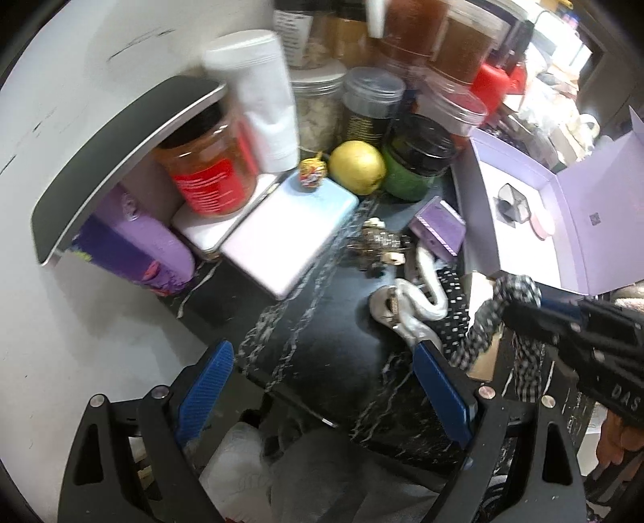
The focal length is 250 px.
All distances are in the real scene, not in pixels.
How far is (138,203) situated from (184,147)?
0.162 ft

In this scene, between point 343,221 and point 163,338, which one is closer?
point 343,221

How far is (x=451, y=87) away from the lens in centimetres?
18.6

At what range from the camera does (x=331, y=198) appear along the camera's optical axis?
0.717 ft

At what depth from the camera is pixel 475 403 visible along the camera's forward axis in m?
0.06

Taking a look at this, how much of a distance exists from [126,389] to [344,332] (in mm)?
318

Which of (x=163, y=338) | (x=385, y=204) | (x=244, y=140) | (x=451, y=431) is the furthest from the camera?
(x=163, y=338)

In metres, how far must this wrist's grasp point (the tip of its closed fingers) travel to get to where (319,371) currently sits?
0.09

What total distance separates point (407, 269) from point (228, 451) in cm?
49.2

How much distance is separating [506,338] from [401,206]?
20.1cm

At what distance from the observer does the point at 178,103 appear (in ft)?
0.31

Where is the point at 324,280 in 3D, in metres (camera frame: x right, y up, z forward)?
(0.003, -0.008, 0.228)

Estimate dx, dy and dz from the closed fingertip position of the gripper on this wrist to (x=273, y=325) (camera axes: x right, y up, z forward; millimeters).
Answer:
(-42, -13, 81)

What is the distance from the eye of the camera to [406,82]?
7.71 inches

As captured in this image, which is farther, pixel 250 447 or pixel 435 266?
pixel 250 447

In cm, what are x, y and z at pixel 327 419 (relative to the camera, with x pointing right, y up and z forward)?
(0.5, -13.0, 18.9)

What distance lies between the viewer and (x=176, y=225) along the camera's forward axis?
0.681 feet

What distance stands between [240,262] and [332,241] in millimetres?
92

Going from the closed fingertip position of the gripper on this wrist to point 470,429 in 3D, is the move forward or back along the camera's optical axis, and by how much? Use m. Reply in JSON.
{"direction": "back", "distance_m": 0.076}

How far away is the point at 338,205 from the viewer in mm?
217

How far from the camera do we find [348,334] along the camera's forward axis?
8.42 inches

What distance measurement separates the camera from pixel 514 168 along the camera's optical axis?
0.945ft

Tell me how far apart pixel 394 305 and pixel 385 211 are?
0.374 feet

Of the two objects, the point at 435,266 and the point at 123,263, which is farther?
the point at 435,266

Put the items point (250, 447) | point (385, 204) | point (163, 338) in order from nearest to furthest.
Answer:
1. point (385, 204)
2. point (163, 338)
3. point (250, 447)

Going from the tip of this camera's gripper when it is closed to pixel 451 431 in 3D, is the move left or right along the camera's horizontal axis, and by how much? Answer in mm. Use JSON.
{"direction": "right", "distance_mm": 45}

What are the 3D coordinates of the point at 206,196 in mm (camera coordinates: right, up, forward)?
(-88, 58, 170)
